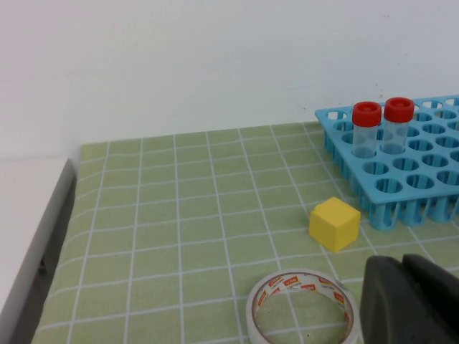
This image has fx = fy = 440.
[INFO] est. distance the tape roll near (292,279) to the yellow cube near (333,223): 7.1 cm
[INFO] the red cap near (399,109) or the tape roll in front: the tape roll
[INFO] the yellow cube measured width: 5.5 cm
